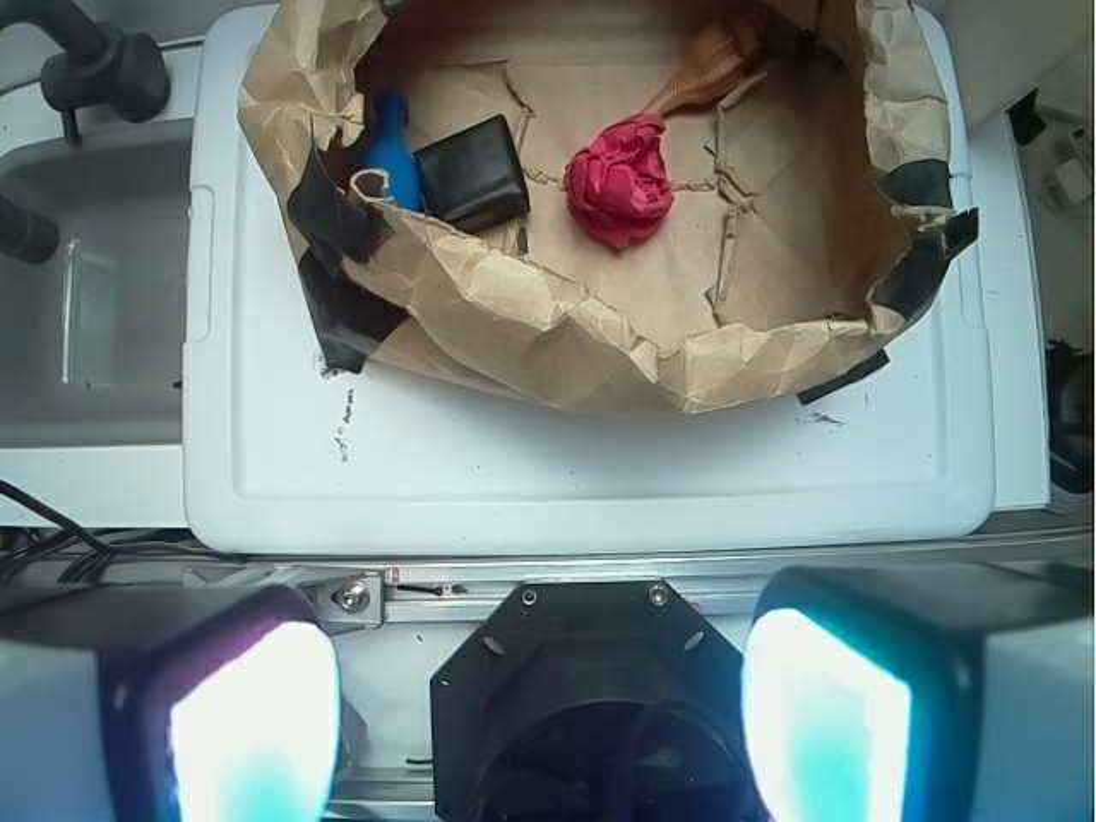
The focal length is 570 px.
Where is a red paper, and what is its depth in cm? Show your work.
Location: (619, 187)
Endpoints: (611, 125), (625, 246)
Span in the image = sqrt((625 - 611)**2 + (246 - 125)**2) = 122 px
True span ~ 5.5 cm
Depth = focal length * true span / span in the image = 570 * 5.5 / 122 = 25.7 cm
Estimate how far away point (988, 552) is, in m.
0.265
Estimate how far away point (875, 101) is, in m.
0.189
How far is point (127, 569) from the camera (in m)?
0.279
